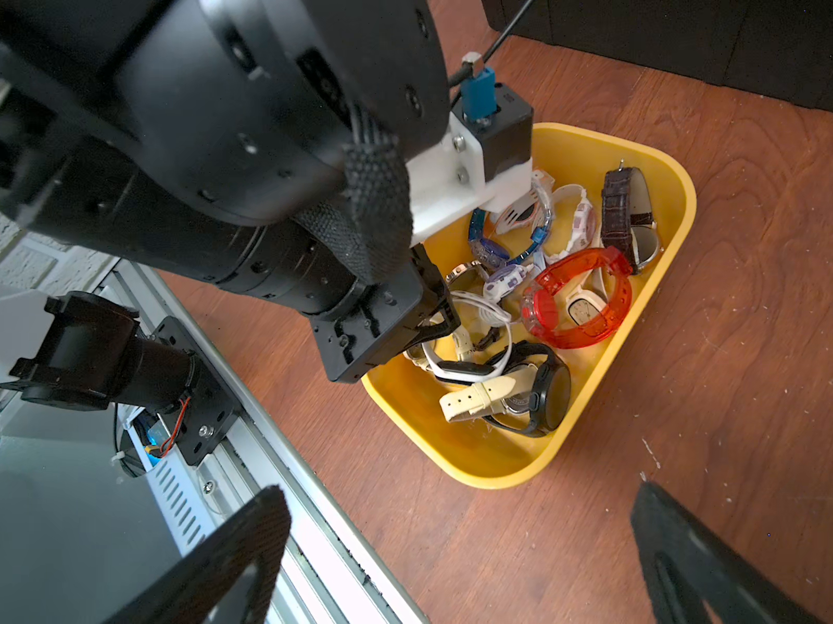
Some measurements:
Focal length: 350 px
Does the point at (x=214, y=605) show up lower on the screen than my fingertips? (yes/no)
Yes.
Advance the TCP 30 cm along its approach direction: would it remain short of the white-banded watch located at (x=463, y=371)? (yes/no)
No.
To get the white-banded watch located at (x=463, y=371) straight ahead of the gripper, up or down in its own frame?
Down.
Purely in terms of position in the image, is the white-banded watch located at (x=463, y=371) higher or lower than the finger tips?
Higher.
